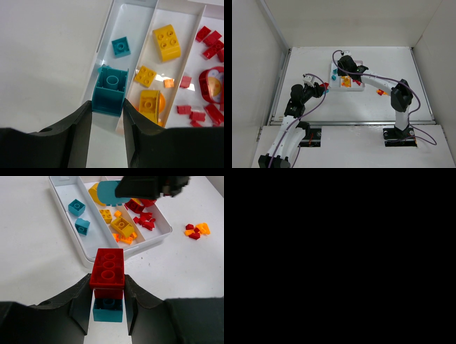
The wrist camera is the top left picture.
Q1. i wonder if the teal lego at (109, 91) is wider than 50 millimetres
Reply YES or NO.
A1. NO

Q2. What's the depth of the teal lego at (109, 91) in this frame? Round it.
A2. about 14 centimetres

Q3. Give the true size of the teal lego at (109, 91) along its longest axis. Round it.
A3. about 5 centimetres

